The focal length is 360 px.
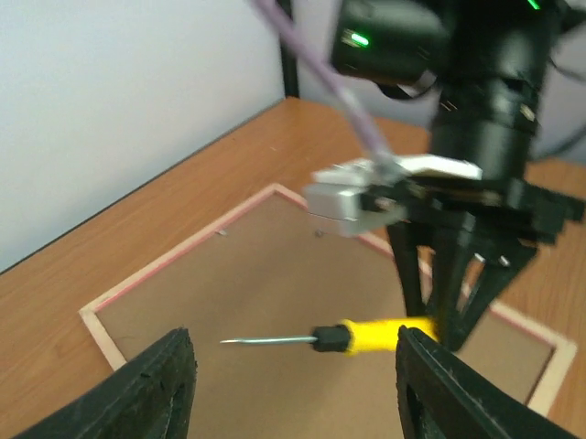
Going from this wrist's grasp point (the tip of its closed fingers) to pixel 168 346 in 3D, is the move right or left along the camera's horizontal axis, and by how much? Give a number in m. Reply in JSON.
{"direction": "left", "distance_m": 0.028}

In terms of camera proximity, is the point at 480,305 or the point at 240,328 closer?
the point at 480,305

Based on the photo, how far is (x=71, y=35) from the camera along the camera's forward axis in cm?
50.2

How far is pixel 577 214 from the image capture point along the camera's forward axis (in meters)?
0.182

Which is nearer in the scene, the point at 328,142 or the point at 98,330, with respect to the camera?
the point at 98,330

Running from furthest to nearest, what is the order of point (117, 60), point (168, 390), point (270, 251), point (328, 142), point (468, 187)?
point (328, 142) > point (117, 60) > point (270, 251) > point (468, 187) > point (168, 390)

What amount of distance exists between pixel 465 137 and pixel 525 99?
1.38 inches

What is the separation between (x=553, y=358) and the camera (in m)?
0.347

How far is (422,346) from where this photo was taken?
3.10 inches

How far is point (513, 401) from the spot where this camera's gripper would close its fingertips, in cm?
5.1

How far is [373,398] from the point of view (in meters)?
0.334

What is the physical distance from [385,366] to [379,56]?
0.947 ft

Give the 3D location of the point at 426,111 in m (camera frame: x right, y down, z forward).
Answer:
(0.277, -0.223, 0.725)

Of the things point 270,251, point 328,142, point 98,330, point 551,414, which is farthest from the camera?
point 328,142

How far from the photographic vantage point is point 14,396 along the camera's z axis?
14.83 inches

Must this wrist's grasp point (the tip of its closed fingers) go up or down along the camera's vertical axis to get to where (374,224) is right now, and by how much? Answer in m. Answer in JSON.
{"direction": "up", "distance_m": 0.033}

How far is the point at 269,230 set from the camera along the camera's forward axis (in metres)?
0.524

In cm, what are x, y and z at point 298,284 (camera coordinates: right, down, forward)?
(1.1, 7.9, 44.4)

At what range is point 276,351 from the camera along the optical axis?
38.0 centimetres

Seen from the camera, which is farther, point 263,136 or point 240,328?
point 263,136

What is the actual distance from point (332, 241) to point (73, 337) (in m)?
0.344

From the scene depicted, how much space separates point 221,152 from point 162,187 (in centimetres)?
14.0

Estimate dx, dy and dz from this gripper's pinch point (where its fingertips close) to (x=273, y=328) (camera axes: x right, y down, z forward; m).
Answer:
(-0.020, 0.086, 0.306)

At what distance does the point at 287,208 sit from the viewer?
0.559m

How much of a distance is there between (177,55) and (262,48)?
0.226 m

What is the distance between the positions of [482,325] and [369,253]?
0.154 meters

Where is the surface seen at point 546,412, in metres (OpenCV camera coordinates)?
(0.226, 0.170, 0.313)
